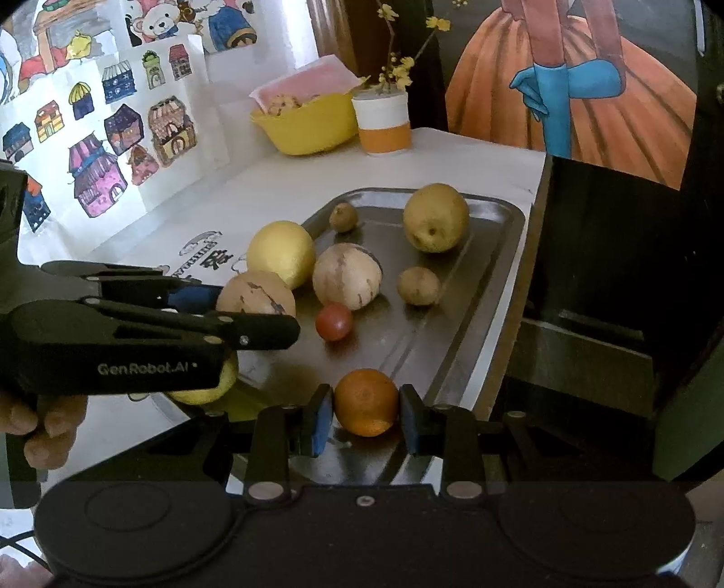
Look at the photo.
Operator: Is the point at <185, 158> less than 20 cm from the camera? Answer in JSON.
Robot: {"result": false}
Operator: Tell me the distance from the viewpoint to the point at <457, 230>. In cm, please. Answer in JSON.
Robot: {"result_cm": 24.1}
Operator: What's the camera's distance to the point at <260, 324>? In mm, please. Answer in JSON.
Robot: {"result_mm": 154}
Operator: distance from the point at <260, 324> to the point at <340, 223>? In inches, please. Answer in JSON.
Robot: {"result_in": 7.3}
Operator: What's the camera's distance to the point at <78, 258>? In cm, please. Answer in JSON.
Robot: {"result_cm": 32.8}
